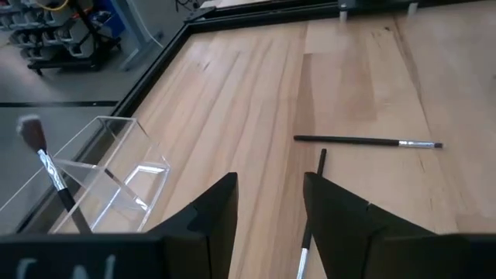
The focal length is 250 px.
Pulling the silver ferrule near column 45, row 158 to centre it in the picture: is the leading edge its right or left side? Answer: right
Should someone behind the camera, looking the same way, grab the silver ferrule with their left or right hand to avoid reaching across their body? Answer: left
